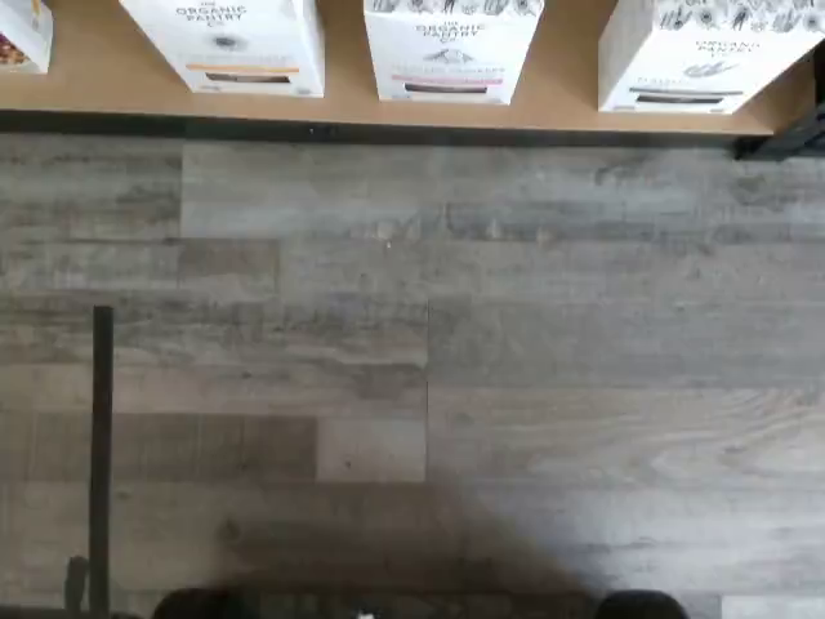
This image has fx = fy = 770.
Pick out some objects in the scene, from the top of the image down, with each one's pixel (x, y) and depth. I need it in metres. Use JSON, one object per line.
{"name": "white cardboard box", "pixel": [241, 47], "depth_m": 0.604}
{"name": "white cardboard box", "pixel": [429, 50], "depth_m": 0.586}
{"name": "white cardboard box", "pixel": [656, 56], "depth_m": 0.572}

